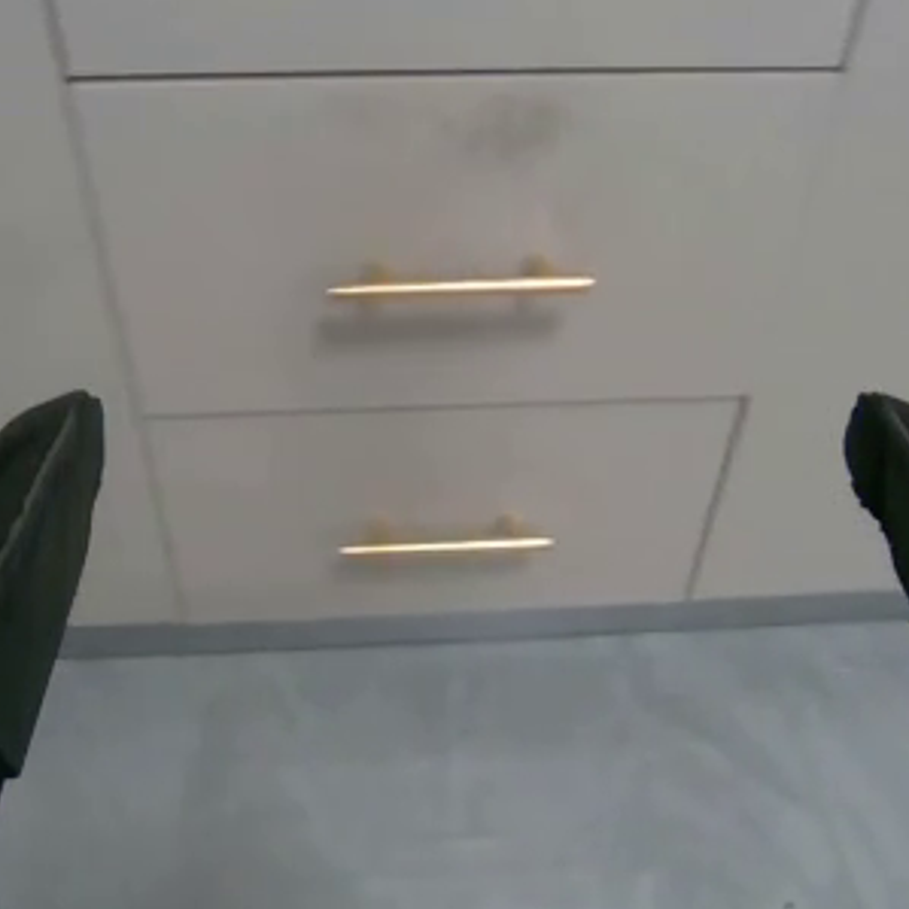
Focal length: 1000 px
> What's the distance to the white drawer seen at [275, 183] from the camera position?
50.6 cm
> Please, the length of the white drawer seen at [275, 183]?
37.5 cm
